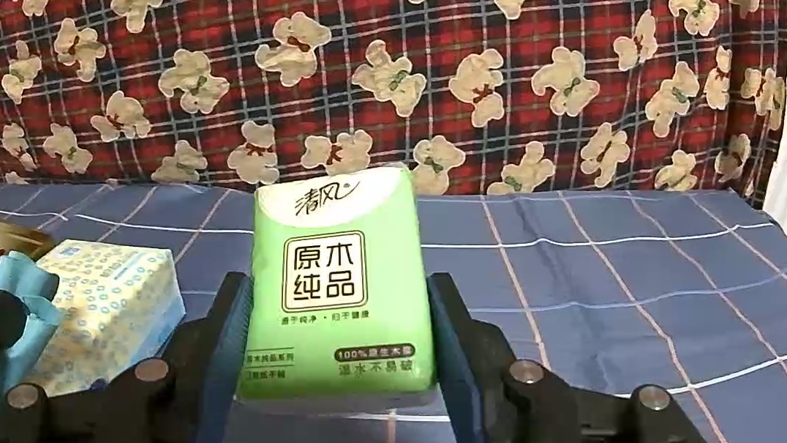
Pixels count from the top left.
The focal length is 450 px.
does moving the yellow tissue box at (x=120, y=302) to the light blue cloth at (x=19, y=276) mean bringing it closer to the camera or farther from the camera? closer
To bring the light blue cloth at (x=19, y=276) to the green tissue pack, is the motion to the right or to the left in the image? right
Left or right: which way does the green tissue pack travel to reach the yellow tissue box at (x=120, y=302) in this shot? left
